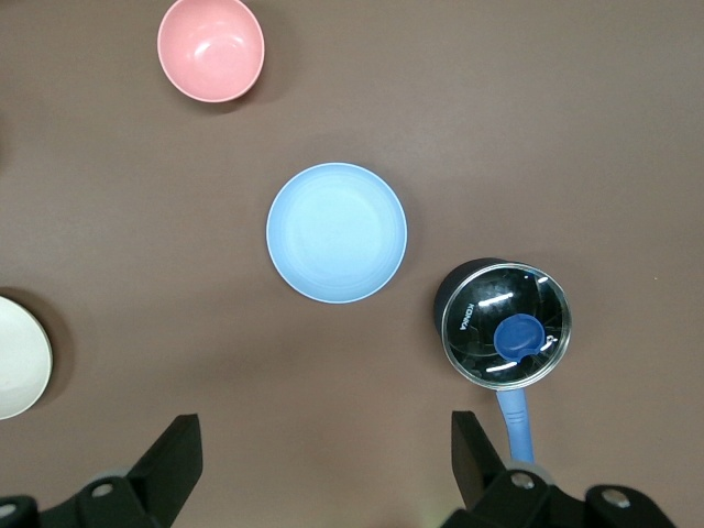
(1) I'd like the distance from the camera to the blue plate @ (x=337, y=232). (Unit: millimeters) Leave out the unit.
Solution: 628
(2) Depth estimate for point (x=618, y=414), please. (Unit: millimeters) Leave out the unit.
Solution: 667
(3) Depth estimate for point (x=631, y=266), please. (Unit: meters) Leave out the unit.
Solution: 0.632
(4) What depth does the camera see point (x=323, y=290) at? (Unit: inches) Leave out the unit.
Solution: 24.8
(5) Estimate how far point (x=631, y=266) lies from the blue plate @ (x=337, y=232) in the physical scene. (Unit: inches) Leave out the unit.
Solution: 17.5
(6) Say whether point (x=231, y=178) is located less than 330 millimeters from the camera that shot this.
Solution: no
